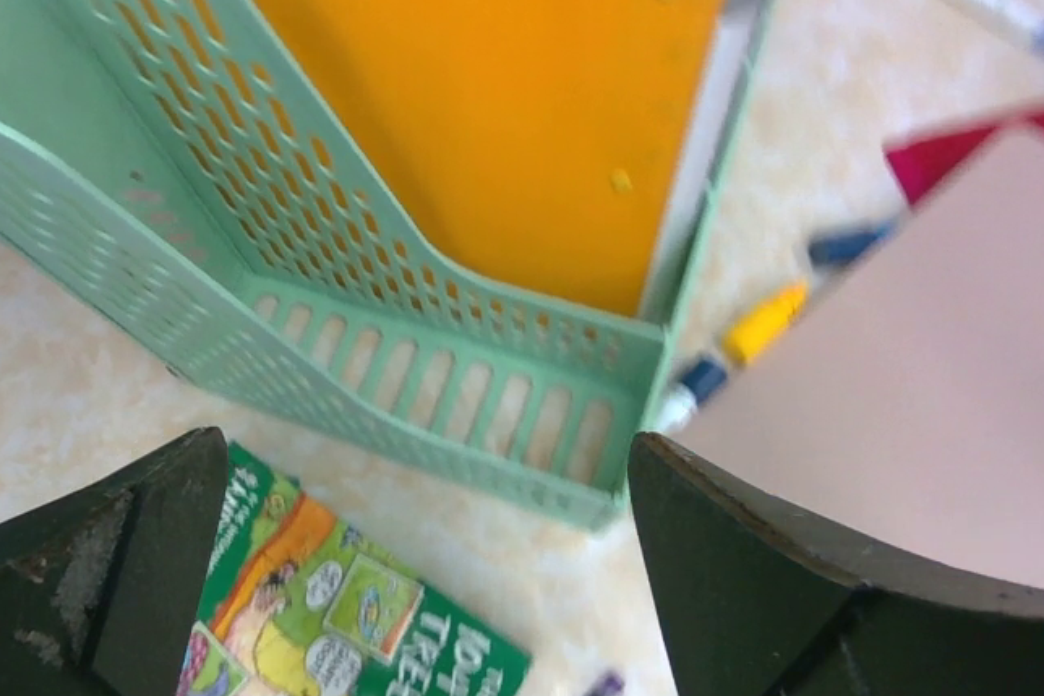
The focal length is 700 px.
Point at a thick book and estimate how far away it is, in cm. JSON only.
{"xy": [341, 659], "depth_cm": 33.9}
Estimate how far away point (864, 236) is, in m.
0.400
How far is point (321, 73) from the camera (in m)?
0.293
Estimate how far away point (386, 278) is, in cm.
37.8
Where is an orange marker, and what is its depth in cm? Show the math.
Location: (761, 326)
Opposite edges: (728, 357), (807, 283)
Size in the image = √((807 - 728)² + (357 - 283)²) = 108 px
Real size ≈ 6.4 cm
Depth = focal length · real size / size in the image = 700 · 6.4 / 108 = 41.5 cm
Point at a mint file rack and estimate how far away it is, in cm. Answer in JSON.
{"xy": [93, 101], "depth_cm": 28.5}
